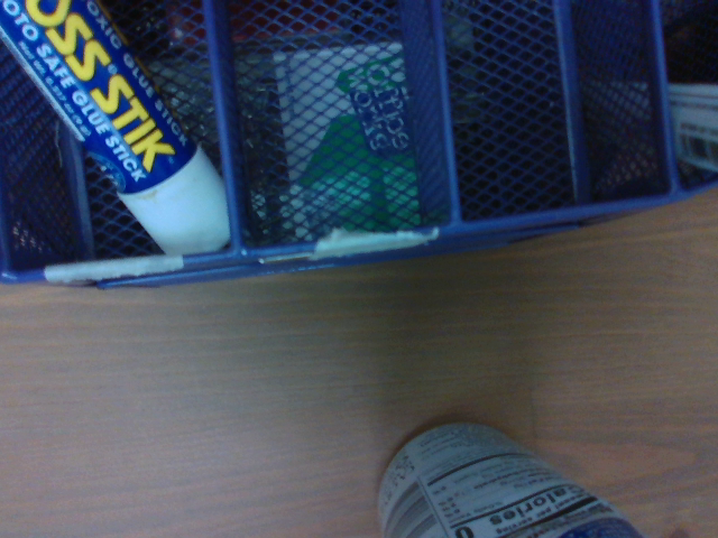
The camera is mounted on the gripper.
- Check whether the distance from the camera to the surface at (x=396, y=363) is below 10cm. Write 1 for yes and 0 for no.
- 0
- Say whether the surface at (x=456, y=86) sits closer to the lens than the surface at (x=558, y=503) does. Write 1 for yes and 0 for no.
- 0
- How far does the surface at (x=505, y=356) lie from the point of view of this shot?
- about 25.3cm
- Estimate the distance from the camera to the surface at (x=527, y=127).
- about 24.9cm
